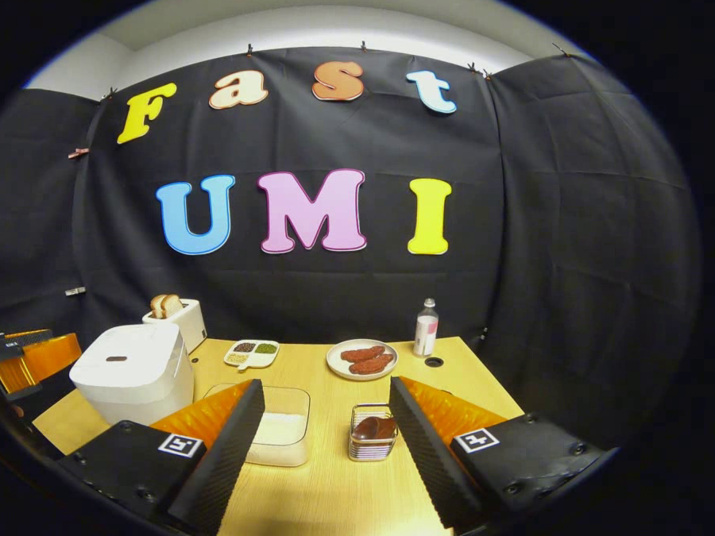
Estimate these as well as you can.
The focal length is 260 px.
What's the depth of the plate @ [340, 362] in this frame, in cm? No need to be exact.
Around 69 cm
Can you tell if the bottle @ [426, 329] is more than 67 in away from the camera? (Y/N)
N
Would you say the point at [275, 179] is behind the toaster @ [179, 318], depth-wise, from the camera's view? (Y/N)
Y
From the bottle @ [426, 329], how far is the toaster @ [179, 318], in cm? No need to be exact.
Around 74 cm
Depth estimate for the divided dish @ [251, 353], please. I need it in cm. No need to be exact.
Around 71 cm
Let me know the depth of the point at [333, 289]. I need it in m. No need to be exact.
Around 0.90 m
